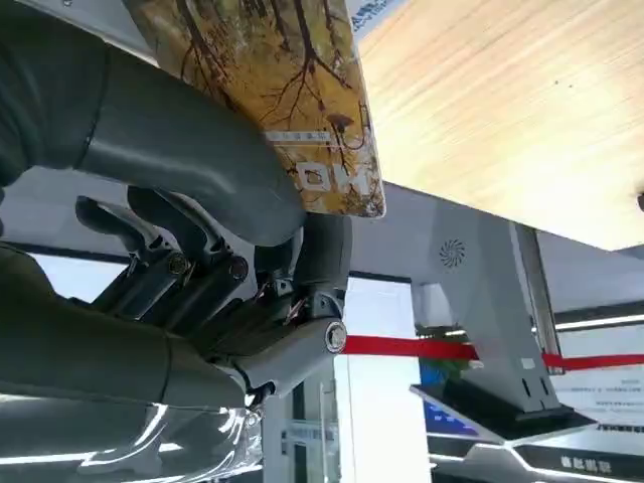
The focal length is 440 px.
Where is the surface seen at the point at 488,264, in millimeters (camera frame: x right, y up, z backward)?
(510, -70, -1354)

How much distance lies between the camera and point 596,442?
23.380 ft

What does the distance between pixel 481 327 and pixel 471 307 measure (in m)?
0.070

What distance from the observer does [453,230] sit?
1.460 meters

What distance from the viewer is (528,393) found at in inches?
47.80

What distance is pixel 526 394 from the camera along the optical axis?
1.207 metres

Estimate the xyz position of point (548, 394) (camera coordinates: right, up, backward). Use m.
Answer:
(0.648, -0.439, -1.257)

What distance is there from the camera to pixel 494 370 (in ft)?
4.159

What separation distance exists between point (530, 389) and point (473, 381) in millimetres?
155

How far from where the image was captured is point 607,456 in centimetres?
698.7

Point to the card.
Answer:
(283, 90)

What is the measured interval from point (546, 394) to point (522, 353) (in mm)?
128

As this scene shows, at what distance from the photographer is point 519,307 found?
4.434ft

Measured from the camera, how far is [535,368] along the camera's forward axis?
4.185ft
